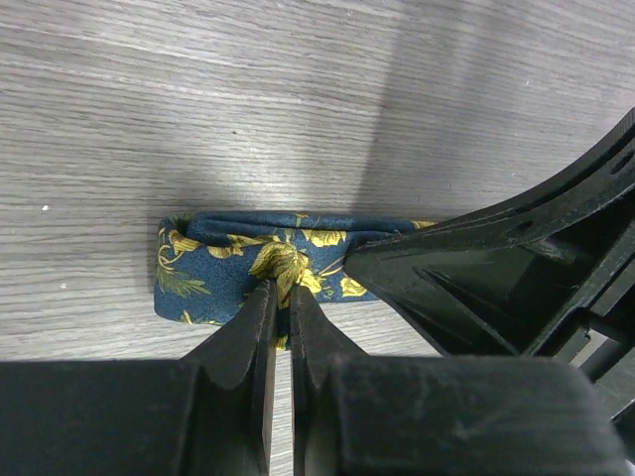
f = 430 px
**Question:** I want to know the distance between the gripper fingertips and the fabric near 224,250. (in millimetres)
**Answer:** approx 26 millimetres

